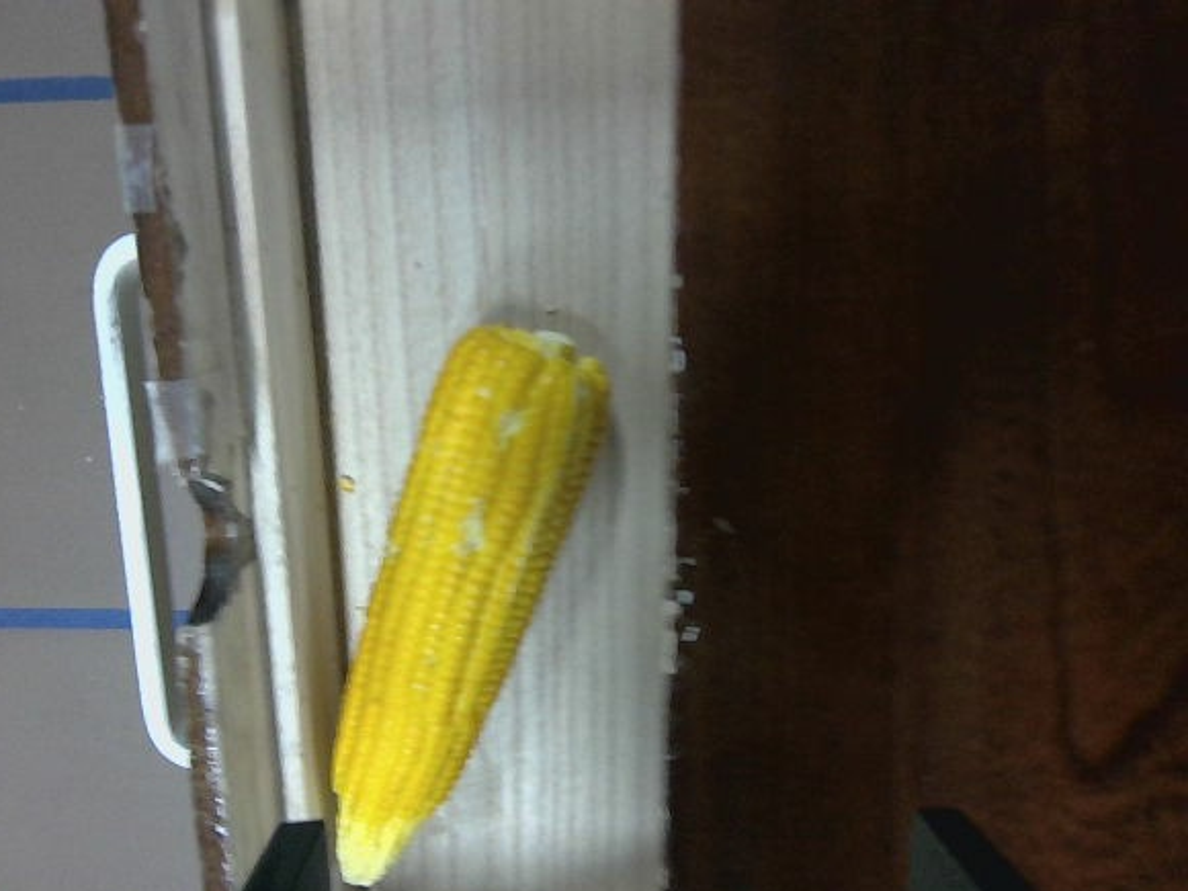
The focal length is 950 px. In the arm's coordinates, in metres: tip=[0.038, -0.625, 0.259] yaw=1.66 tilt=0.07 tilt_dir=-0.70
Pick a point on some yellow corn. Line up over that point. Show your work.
Yellow corn: pixel (513, 435)
Spot straight below the gripper: (601, 596)
Gap right in the image ≈ -0.024 m
Gap up in the image ≈ 0.057 m
Image right, in the arm's axes = (cos(yaw), sin(yaw)) = (cos(1.66), sin(1.66)) = (-0.089, 0.996)
Image up, in the arm's axes = (-sin(yaw), cos(yaw)) = (-0.996, -0.089)
Move = gap right × image right + gap up × image up = -0.024 × (-0.089, 0.996) + 0.057 × (-0.996, -0.089) = (-0.055, -0.029) m
New position = tip + move = (0.038, -0.625) + (-0.055, -0.029) = (-0.017, -0.654) m
Length of the move = √((-0.055)² + (-0.029)²) = 0.062 m
Lined up before moving (within 0.02 m)? 0.062 ≥ 0.02, so no
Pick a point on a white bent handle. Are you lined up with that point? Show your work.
White bent handle: pixel (115, 291)
Spot straight below the gripper: (601, 596)
Gap right in the image ≈ -0.139 m
Gap up in the image ≈ 0.100 m
Image right, in the arm's axes = (cos(yaw), sin(yaw)) = (cos(1.66), sin(1.66)) = (-0.089, 0.996)
Image up, in the arm's axes = (-sin(yaw), cos(yaw)) = (-0.996, -0.089)
Move = gap right × image right + gap up × image up = -0.139 × (-0.089, 0.996) + 0.100 × (-0.996, -0.089) = (-0.087, -0.147) m
New position = tip + move = (0.038, -0.625) + (-0.087, -0.147) = (-0.049, -0.772) m
Length of the move = √((-0.087)² + (-0.147)²) = 0.171 m
Lined up (within 0.02 m)? 0.171 ≥ 0.02, so no
